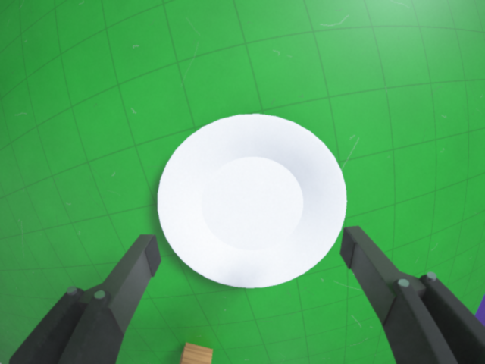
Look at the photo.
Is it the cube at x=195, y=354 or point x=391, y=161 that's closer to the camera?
Pretty sure it's point x=391, y=161.

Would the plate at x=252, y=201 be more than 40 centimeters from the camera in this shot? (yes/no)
No

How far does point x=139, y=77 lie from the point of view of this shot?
Around 17.2 centimeters.

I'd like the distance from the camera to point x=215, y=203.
About 19.9 centimeters.

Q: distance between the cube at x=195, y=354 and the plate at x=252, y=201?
The distance is about 21.4 centimeters.

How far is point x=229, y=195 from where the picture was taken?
Somewhere near 19.7 centimeters.

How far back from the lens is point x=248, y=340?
Roughly 26.1 centimeters.

